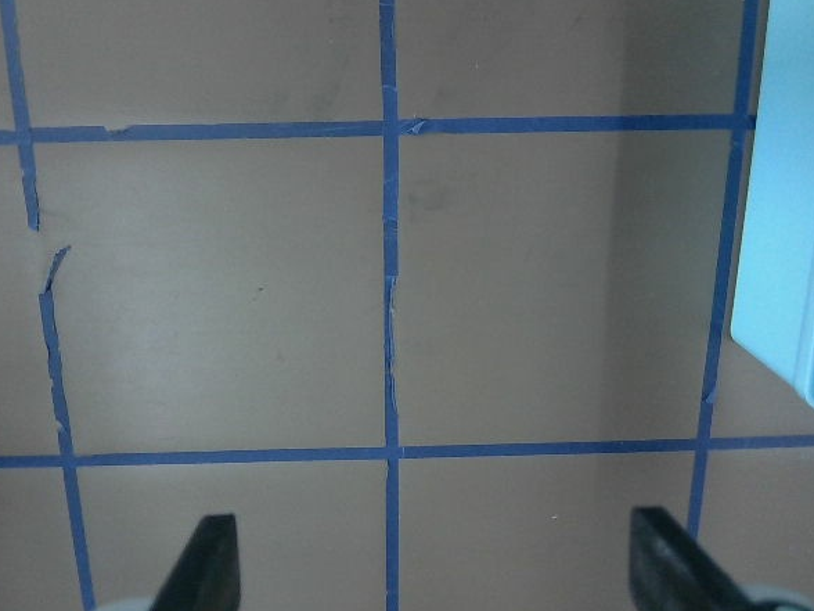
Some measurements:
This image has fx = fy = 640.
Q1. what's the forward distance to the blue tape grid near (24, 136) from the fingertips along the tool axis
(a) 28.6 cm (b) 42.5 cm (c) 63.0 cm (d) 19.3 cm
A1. (a) 28.6 cm

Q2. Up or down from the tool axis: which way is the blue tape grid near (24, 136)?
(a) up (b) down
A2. (a) up

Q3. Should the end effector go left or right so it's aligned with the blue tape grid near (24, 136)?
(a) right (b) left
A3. (b) left

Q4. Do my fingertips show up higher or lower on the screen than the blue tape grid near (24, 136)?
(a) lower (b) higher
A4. (a) lower

